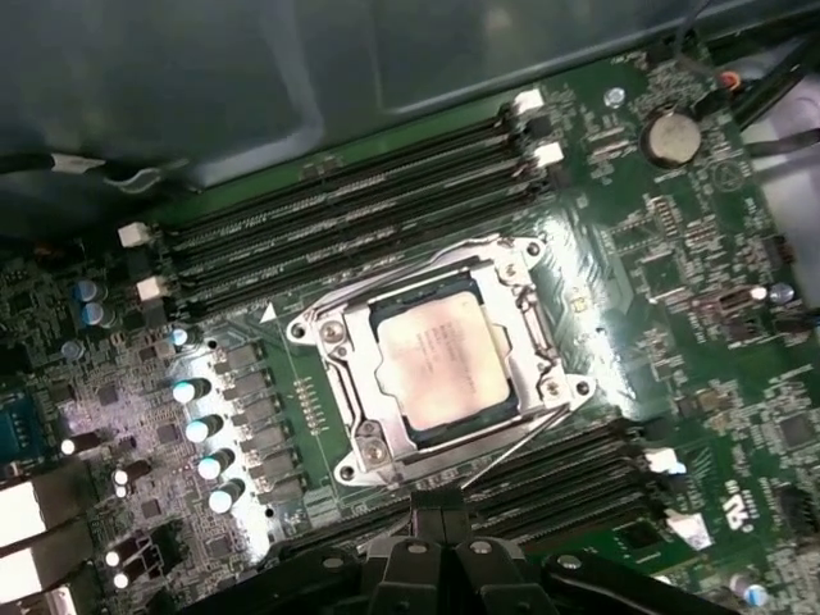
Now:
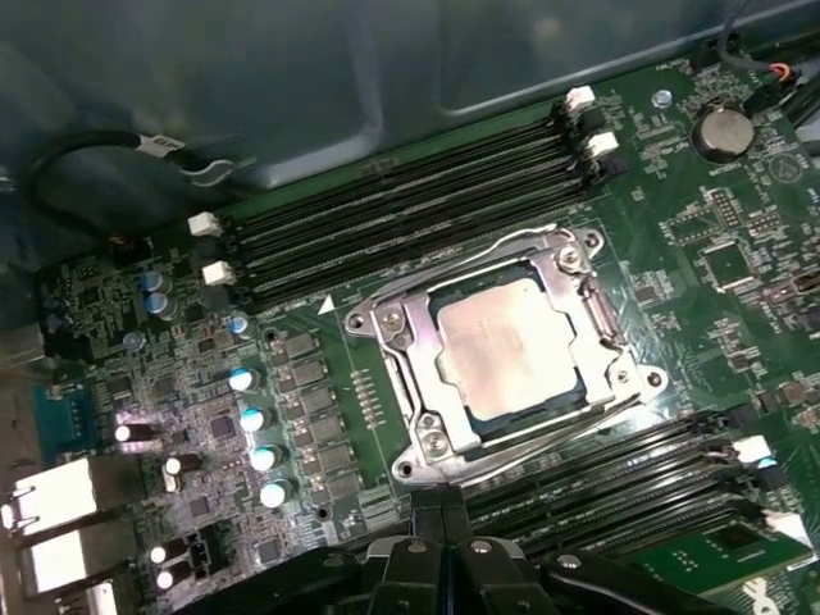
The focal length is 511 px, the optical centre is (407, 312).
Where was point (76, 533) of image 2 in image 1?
[29, 549]
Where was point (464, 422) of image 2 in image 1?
[402, 430]
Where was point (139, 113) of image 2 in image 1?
[52, 131]
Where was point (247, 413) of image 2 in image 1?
[192, 424]
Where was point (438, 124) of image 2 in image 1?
[384, 121]
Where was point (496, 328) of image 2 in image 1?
[435, 341]
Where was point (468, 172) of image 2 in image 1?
[412, 175]
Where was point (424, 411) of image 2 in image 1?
[364, 420]
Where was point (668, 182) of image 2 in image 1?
[612, 189]
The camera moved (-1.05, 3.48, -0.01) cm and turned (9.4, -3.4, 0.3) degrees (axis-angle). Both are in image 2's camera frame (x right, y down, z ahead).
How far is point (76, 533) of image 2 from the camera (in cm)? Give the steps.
Match in image 1: (29, 549)
Lens distortion: small
Corrected for the turn = (29, 549) rotated by (-9.4, 3.4, -0.3) degrees = (43, 649)
Disparity in y = 649 − 533 = 116 px
Pixels from centre = 649 − 312 = 337 px
Depth = (focal length × move down − pixels from centre × move ahead) / disparity = (511 × 3.48 − 337 × (-0.01)) / 116 = (1778.28 − (-3.37)) / 116 = 1781.65 / 116 = 15.4 cm
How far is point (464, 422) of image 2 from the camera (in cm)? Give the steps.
Match in image 1: (402, 430)
Lens distortion: small
Corrected for the turn = (402, 430) rotated by (-9.4, 3.4, -0.3) degrees = (434, 523)
Disparity in y = 523 − 422 = 101 px
Pixels from centre = 523 − 312 = 211 px
Depth = (focal length × move down − pixels from centre × move ahead) / disparity = (511 × 3.48 − 211 × (-0.01)) / 101 = (1778.28 − (-2.11)) / 101 = 1780.39 / 101 = 17.6 cm
